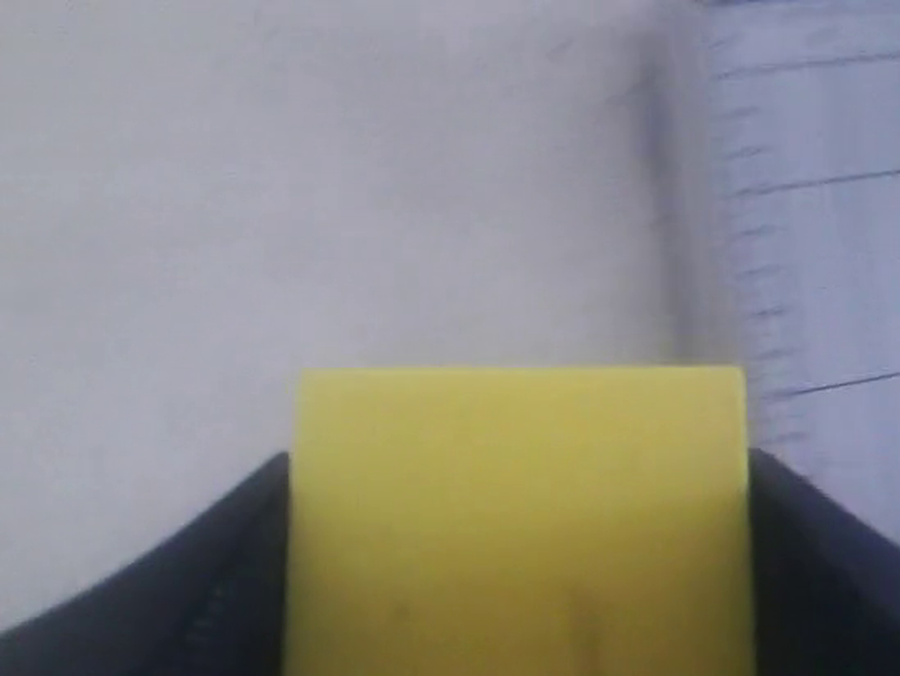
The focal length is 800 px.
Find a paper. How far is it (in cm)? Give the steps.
Location: (518, 578)
Edge pixels: (289, 577), (748, 577)
Span in pixels = 748 - 289 = 459 px
Physical span: about 6.3 cm
Distance = focal length * physical span / span in pixels = 800 * 6.3 / 459 = 11.0 cm
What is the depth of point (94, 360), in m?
0.21
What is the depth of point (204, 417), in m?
0.21
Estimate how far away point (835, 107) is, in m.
0.21
